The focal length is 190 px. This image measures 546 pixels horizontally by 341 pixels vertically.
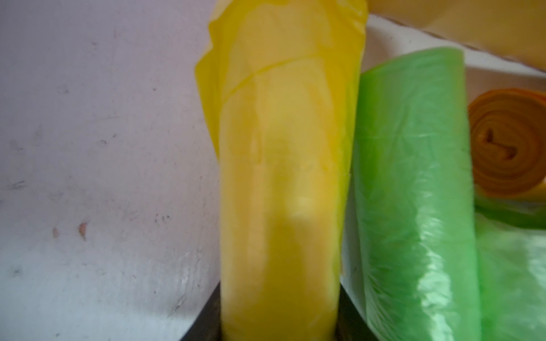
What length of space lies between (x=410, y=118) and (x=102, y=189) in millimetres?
135

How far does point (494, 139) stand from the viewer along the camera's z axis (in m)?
0.087

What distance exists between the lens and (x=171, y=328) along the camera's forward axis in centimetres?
9.7

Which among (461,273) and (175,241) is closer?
(461,273)

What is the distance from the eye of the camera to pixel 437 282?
0.228 ft

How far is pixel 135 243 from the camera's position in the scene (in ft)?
0.309

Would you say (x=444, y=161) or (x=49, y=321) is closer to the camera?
(x=444, y=161)

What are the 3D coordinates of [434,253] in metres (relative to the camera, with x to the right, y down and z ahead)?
(0.058, 0.029, 0.069)

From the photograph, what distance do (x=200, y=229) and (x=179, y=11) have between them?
10.1cm

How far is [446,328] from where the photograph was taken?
0.231 ft

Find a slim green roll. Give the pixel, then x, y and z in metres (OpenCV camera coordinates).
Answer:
(414, 192), at (0.051, 0.008, 0.069)

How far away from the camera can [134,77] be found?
9.2 cm

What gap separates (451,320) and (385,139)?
0.219ft

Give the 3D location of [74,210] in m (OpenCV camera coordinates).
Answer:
(-0.095, 0.019, 0.091)

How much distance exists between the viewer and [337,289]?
5.8 cm

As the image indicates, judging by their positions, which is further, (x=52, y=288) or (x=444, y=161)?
(x=52, y=288)

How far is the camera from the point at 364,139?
76 mm
